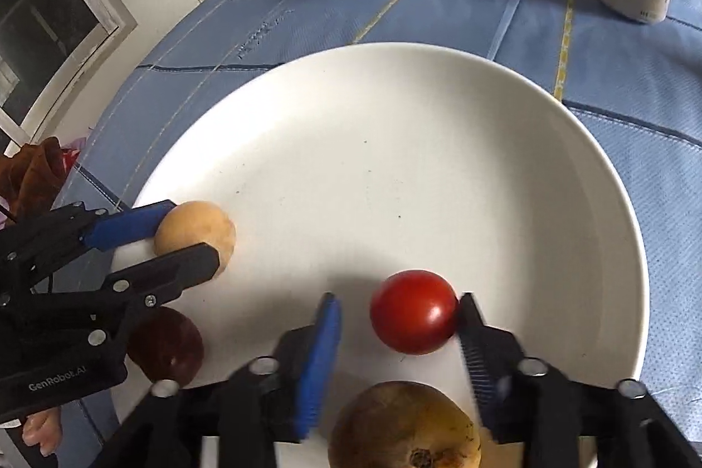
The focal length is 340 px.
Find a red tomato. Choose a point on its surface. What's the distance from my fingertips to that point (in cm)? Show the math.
Where the fingertips would meet: at (403, 310), depth ≈ 12.9 cm
Red tomato: at (414, 319), depth ≈ 10.4 cm
Forward = object depth - fingertip depth = 10.4 - 12.9 = -2.5 cm
Right of the fingertips ≈ 0.3 cm
Down from the fingertips ≈ -0.4 cm
Distance = √(forward² + right² + down²) = √((-2.5)² + 0.3² + (-0.4)²) = 2.5 cm
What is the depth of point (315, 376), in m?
0.08
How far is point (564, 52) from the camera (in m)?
0.20
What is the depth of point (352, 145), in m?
0.18
